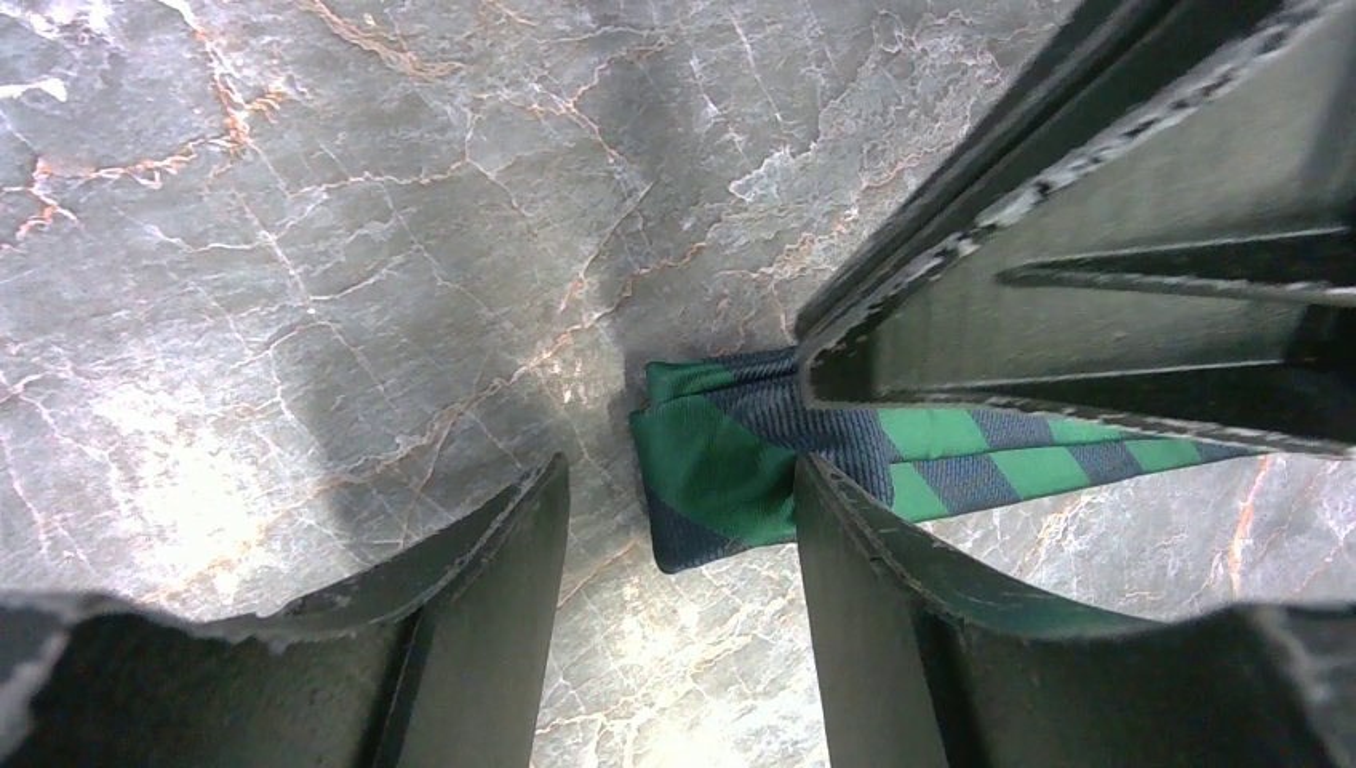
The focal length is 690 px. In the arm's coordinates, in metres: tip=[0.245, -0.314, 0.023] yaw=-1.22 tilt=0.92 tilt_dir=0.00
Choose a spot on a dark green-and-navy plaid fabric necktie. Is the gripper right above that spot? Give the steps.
Dark green-and-navy plaid fabric necktie: pixel (949, 463)
Where the gripper would land: (679, 472)
Gap right in the picture ~ 0.087 m
Gap up in the picture ~ -0.005 m
Picture right, in the arm's axes = (cos(yaw), sin(yaw)) = (cos(-1.22), sin(-1.22)) = (0.344, -0.939)
Picture up, in the arm's axes = (-sin(yaw), cos(yaw)) = (0.939, 0.344)
Move = gap right * picture right + gap up * picture up = 0.087 * (0.344, -0.939) + (-0.005) * (0.939, 0.344) = (0.025, -0.083) m
New position = tip + move = (0.245, -0.314) + (0.025, -0.083) = (0.270, -0.397) m
Distance to move = sqrt(0.025**2 + (-0.083)**2) = 0.087 m
Lined up (within 0.02 m)? 0.087 >= 0.02, so no
